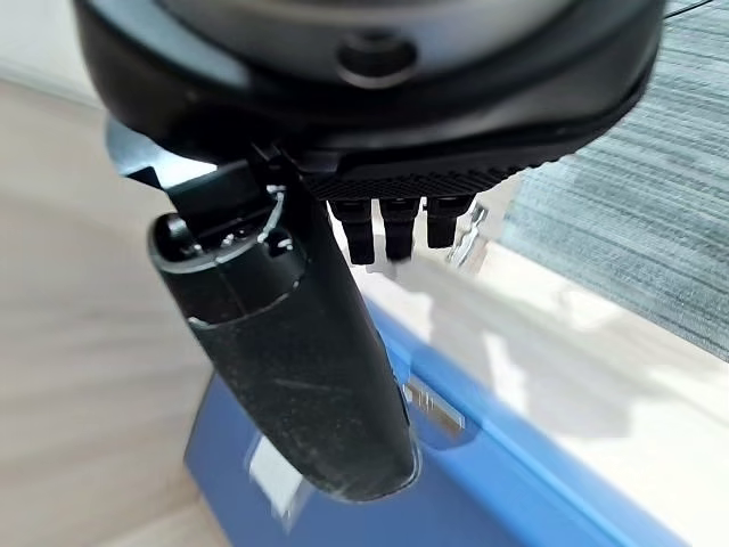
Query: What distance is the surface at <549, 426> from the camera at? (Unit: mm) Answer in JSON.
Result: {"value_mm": 175}
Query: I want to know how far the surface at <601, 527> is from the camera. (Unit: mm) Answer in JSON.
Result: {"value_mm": 152}
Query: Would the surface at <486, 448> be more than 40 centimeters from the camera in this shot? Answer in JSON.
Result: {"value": false}
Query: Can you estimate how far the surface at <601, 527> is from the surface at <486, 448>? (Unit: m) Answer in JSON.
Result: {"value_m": 0.054}
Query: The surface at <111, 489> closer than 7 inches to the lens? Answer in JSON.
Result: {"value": false}
